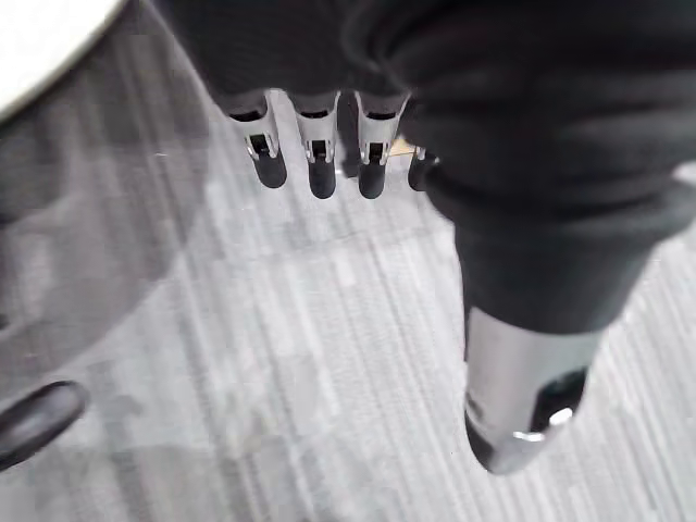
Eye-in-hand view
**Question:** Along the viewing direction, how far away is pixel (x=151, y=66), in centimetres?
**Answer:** 54.6

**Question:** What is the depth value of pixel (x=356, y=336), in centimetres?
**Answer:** 59.7

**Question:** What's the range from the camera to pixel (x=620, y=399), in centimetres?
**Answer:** 88.9

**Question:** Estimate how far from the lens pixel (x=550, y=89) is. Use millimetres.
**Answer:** 60

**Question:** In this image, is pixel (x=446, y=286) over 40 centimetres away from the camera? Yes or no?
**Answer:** Yes.

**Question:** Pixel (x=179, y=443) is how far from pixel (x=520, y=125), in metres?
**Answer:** 0.547

